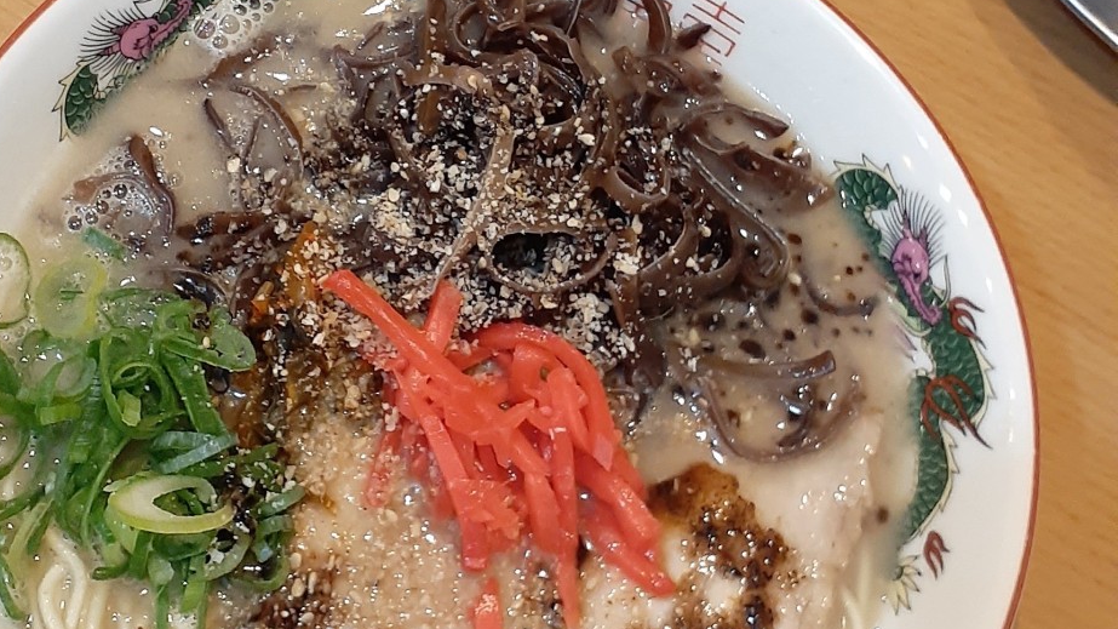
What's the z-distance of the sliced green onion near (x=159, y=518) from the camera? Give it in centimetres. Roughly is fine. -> Around 30 centimetres.
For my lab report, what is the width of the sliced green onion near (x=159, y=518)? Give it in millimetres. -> About 10 millimetres, judging by the image.
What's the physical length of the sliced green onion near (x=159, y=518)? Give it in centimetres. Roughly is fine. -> Probably 2 centimetres.
